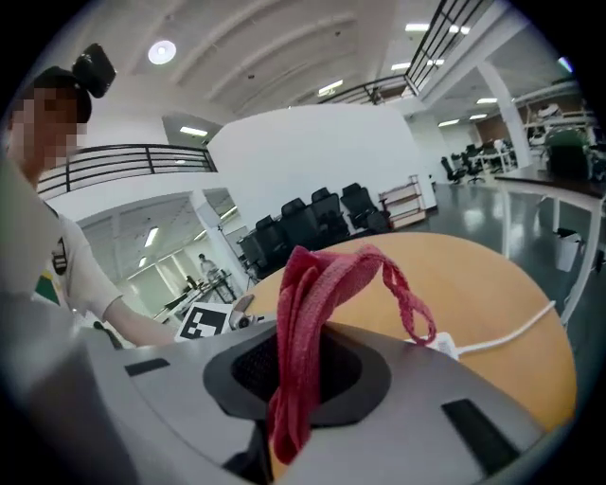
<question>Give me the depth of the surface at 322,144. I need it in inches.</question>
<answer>Looks like 87.8 inches.</answer>
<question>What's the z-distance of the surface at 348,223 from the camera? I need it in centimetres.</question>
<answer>That's 225.8 centimetres.</answer>
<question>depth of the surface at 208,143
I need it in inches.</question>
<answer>The surface at 208,143 sits about 105.1 inches away.</answer>
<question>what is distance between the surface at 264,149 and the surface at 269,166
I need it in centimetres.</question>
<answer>The distance is about 36.7 centimetres.</answer>
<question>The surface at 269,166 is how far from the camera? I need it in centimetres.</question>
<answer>About 257.9 centimetres from the camera.</answer>
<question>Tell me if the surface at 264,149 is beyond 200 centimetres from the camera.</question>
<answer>yep</answer>
